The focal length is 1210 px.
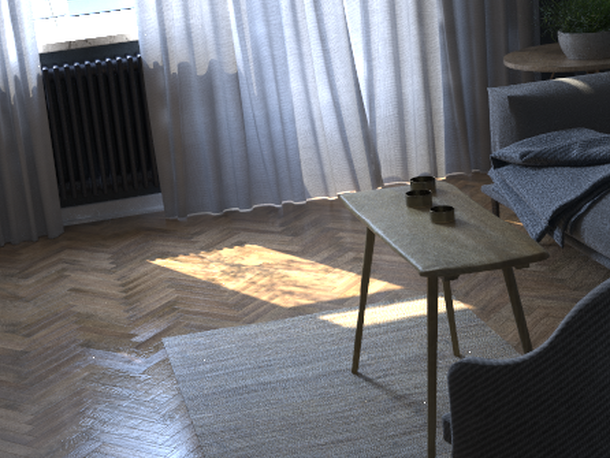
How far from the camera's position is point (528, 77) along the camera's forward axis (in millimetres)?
5610

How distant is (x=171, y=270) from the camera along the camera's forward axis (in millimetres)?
4719

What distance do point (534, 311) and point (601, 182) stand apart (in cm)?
47

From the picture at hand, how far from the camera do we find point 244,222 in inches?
207

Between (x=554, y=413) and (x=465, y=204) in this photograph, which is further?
(x=465, y=204)

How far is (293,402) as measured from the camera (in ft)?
11.4

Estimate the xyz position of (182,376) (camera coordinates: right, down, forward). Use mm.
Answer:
(-376, 453, 3708)

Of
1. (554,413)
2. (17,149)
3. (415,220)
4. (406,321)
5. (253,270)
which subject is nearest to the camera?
(554,413)

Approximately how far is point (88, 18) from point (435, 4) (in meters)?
1.56

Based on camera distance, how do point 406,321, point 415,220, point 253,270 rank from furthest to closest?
1. point 253,270
2. point 406,321
3. point 415,220

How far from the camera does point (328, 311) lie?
414 centimetres

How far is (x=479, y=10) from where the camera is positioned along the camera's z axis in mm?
5465

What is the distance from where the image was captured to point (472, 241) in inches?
118

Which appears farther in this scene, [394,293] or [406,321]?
[394,293]

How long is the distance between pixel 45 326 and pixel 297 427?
1.30m

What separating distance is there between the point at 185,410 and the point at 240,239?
63.3 inches

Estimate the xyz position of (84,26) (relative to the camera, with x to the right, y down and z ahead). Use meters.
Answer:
(-1.01, -0.93, 5.46)

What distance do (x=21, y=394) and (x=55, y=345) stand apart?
15.3 inches

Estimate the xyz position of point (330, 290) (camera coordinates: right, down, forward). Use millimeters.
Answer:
(87, 218, 4342)

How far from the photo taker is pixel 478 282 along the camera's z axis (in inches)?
169

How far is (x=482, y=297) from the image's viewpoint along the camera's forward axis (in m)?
4.15

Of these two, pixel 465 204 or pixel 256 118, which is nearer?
pixel 465 204

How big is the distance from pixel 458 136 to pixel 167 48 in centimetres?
141
